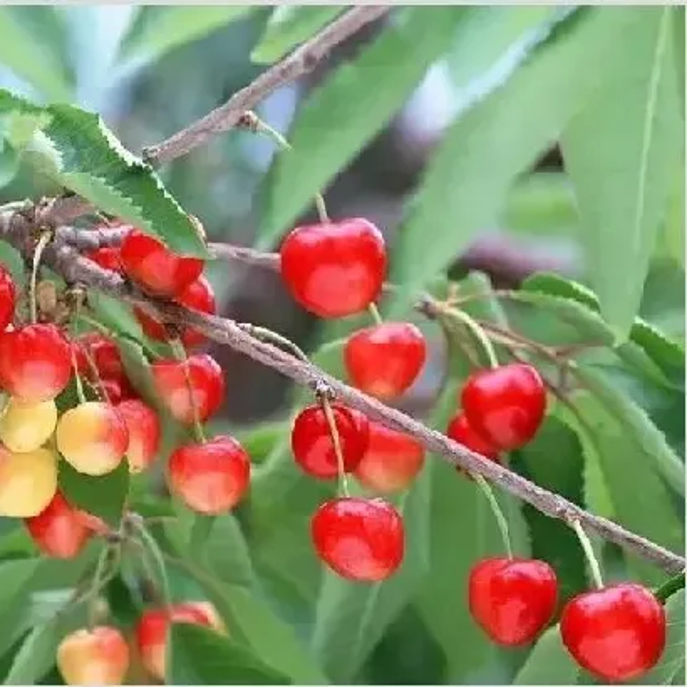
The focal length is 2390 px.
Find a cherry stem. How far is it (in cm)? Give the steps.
Location: (496, 511)
Opposite edges: (480, 475), (511, 557)
Apparent size = sqrt((511 - 480)^2 + (557 - 475)^2) = 88 px
Actual size ≈ 1.8 cm
Depth = focal length * actual size / apparent size = 2390 * 1.8 / 88 = 48.9 cm
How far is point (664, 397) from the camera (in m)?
0.58
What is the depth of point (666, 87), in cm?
41.2
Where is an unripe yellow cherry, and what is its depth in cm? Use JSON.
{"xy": [17, 481], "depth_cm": 50.2}
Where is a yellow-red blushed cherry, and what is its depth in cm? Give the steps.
Location: (359, 538)
Opposite edges: (314, 516), (402, 558)
Apparent size = sqrt((402 - 314)^2 + (558 - 516)^2) = 98 px
Actual size ≈ 2.1 cm
Depth = focal length * actual size / apparent size = 2390 * 2.1 / 98 = 51.2 cm
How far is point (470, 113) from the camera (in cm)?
40.4
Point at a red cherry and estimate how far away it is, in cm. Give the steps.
Location: (334, 267)
Opposite edges: (282, 273), (386, 258)
Apparent size = sqrt((386 - 282)^2 + (273 - 258)^2) = 105 px
Actual size ≈ 2.1 cm
Depth = focal length * actual size / apparent size = 2390 * 2.1 / 105 = 47.8 cm
